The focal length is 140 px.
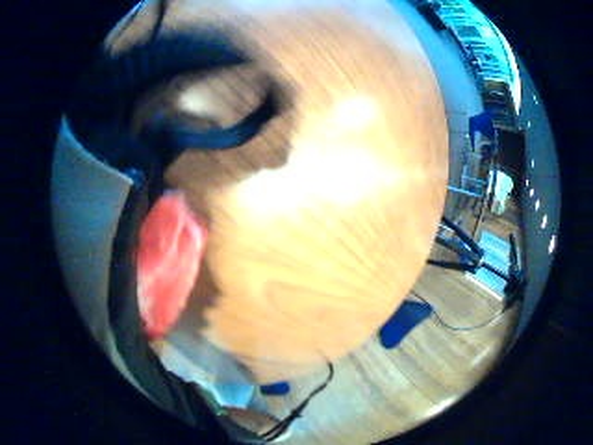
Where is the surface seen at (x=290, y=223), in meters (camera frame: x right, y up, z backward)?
(-0.005, -0.005, -0.069)

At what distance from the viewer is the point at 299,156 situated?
0.196ft

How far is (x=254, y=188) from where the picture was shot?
6.0 centimetres

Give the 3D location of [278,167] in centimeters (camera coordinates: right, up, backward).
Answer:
(-1.0, 2.0, -5.9)

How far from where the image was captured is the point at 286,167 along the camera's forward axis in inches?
2.37

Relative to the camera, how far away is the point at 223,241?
65mm

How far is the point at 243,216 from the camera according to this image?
63 mm

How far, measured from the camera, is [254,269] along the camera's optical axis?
74mm

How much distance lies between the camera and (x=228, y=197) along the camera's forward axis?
0.059 metres

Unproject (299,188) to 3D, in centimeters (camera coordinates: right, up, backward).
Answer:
(-0.1, 1.2, -6.4)

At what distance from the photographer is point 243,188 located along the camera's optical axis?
5.9 cm

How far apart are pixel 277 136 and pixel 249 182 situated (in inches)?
0.93

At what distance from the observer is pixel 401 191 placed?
8.3cm
